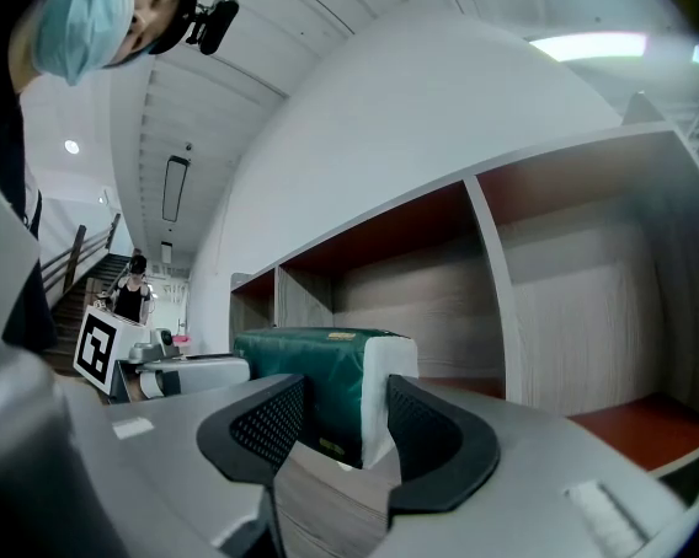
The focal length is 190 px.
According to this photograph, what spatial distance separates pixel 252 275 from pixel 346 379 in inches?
14.87

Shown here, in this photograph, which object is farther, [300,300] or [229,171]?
[229,171]

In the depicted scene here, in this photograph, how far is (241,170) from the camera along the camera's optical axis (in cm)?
134.5

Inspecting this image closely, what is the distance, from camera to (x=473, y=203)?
13.1cm

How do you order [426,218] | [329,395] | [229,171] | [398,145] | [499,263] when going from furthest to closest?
1. [229,171]
2. [398,145]
3. [426,218]
4. [499,263]
5. [329,395]

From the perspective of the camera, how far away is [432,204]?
17.6cm

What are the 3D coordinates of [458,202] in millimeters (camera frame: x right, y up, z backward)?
(113, 81, -170)

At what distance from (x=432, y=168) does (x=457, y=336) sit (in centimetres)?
28.4

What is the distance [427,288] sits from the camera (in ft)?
0.906

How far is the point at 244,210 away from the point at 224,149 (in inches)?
47.46

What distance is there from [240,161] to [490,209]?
215.5 cm

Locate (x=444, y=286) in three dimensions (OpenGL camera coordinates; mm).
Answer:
(142, -11, -258)

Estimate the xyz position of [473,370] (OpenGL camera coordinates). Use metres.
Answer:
(0.170, -0.125, -0.210)

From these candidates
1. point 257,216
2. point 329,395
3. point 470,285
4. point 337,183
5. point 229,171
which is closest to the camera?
point 329,395

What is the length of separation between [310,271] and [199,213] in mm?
2985

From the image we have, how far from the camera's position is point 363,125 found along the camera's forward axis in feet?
1.399

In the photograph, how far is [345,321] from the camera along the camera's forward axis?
372mm

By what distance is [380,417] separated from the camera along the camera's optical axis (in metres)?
0.088

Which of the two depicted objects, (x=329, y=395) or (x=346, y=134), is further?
(x=346, y=134)

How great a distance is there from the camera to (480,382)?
20.0 centimetres

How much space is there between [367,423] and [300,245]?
0.480 meters

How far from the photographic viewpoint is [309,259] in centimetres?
30.8
